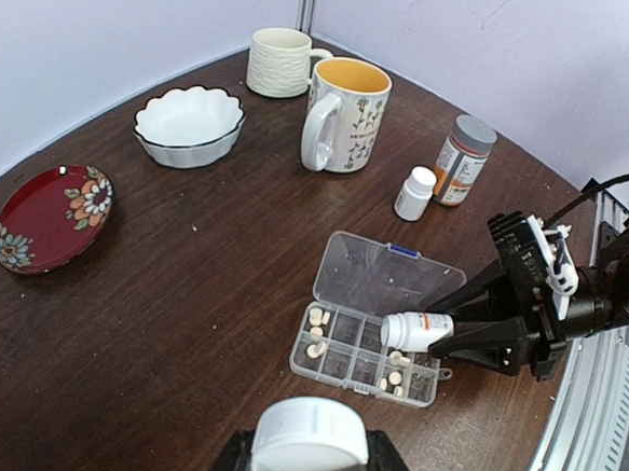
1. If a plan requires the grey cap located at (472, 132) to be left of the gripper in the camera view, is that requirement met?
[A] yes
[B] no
B
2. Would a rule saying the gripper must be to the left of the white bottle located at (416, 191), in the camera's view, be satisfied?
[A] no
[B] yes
B
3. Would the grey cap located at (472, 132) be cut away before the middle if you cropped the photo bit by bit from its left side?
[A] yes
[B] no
B
